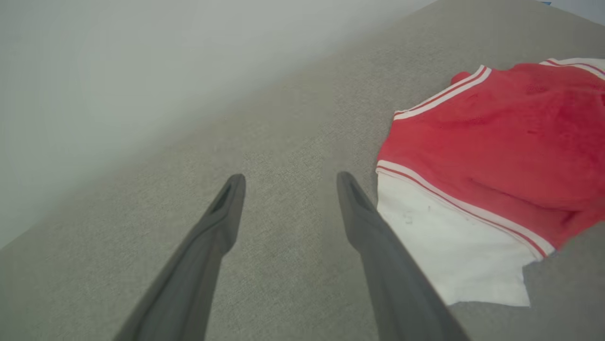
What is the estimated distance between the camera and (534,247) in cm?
18.3

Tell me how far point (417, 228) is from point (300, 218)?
114mm

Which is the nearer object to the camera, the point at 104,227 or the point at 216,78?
the point at 104,227

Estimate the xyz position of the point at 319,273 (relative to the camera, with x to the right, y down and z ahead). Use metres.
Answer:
(0.018, 0.100, 0.211)

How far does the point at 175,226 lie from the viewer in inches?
10.32

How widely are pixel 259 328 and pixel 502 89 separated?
352 mm

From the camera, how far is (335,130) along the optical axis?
29.7 cm

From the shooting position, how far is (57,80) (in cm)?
33.6

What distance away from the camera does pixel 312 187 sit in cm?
25.7

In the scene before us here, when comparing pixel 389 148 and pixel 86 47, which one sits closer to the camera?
pixel 389 148

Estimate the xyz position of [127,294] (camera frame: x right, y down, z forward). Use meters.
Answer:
(-0.176, 0.133, 0.228)

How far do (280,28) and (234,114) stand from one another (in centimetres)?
24.0

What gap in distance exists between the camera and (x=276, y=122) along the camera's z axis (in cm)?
32.6

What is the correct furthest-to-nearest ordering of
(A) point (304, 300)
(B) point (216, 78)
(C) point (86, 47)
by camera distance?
(B) point (216, 78) > (C) point (86, 47) > (A) point (304, 300)

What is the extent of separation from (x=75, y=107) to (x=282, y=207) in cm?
40.7

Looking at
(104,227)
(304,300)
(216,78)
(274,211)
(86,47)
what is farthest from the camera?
(216,78)

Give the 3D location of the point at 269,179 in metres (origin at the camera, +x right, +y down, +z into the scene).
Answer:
(-0.036, 0.018, 0.273)

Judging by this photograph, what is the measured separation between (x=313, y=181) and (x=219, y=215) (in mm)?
186

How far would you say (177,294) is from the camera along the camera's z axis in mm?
57

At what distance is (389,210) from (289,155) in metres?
0.131

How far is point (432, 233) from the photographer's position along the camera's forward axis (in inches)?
8.36

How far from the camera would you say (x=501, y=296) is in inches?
7.27

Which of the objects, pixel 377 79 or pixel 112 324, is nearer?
pixel 112 324
